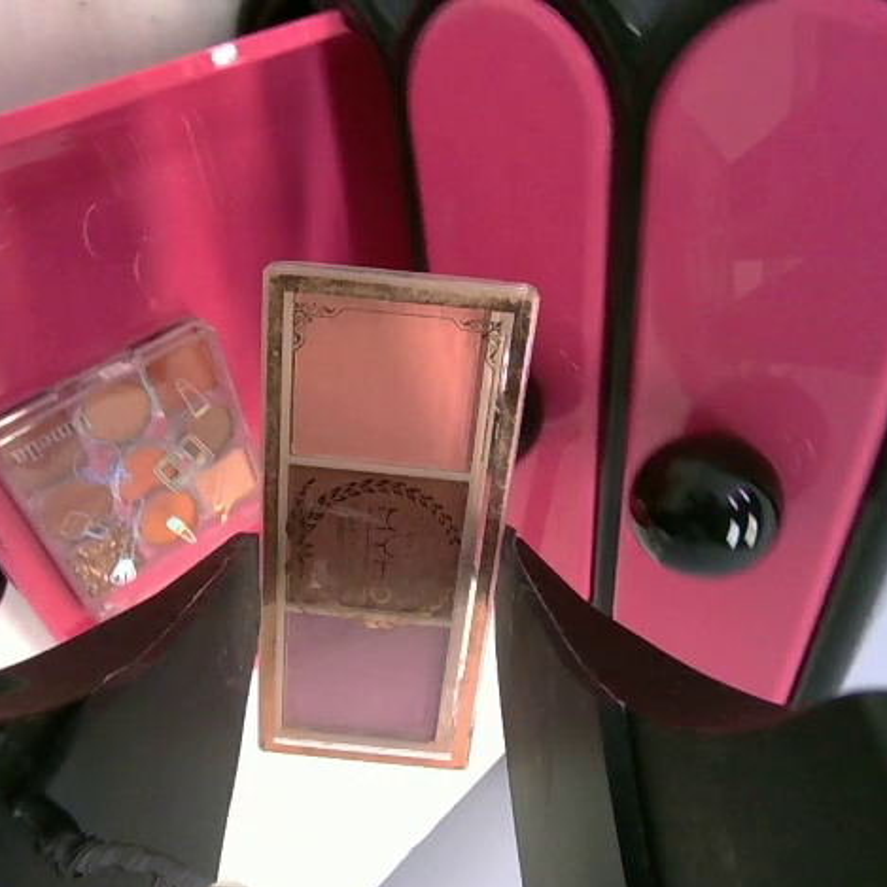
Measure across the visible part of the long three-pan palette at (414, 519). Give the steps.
Real size ~ 4.6 cm
Edges: (265, 504), (502, 528)
Apparent size = sqrt((502 - 265)**2 + (528 - 504)**2) = 238 px
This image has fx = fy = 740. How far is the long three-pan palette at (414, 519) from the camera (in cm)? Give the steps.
Distance = focal length * real size / apparent size = 740 * 4.6 / 238 = 14.3 cm
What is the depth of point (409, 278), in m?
0.127
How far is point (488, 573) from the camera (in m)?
0.146
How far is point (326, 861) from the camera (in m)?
0.416
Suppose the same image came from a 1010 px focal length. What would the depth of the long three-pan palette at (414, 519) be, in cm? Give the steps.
Distance = focal length * real size / apparent size = 1010 * 4.6 / 238 = 19.5 cm
